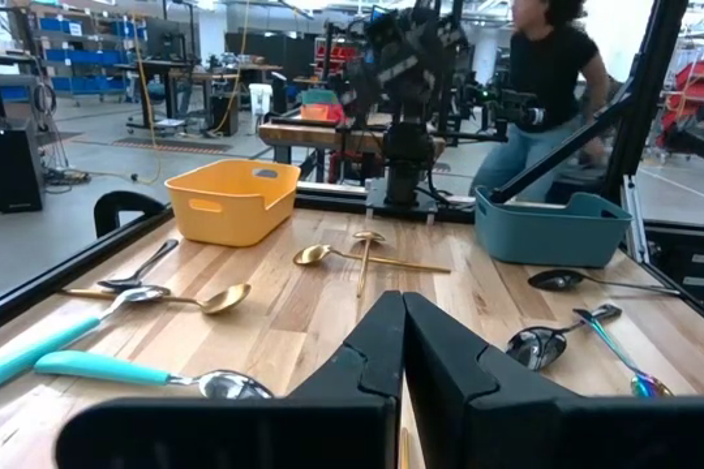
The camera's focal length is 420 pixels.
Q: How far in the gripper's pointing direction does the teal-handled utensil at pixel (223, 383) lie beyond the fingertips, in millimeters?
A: Looks like 174 millimeters.
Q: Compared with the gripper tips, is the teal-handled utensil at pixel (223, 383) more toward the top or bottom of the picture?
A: The teal-handled utensil at pixel (223, 383) is nearer the bottom of the picture than the gripper tips.
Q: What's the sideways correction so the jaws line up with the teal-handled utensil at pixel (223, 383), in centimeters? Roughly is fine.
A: 12 centimeters left to line up with the teal-handled utensil at pixel (223, 383).
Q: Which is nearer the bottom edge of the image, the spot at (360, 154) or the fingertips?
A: The fingertips are nearer the bottom of the image than the spot at (360, 154).
